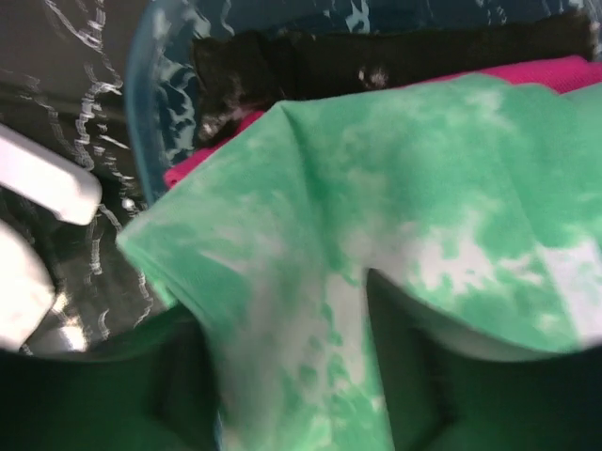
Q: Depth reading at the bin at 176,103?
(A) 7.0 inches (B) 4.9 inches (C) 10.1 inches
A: C
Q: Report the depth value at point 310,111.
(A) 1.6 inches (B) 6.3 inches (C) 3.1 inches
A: B
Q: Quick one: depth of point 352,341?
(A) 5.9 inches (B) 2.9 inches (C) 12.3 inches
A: A
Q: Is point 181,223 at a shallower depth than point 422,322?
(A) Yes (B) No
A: B
